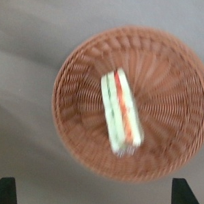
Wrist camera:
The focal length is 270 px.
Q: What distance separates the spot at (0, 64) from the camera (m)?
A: Close to 0.545 m.
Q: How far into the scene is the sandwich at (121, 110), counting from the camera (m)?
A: It's about 0.448 m away.
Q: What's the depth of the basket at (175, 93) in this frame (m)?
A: I'd estimate 0.502 m.
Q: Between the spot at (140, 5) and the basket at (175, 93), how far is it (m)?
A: Estimated: 0.178 m.
